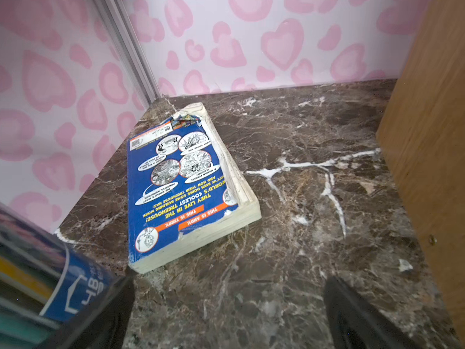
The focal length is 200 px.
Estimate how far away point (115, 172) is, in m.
0.306
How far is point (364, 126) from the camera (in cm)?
26.7
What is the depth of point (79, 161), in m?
0.335
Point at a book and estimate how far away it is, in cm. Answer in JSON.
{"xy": [193, 201], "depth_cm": 20.6}
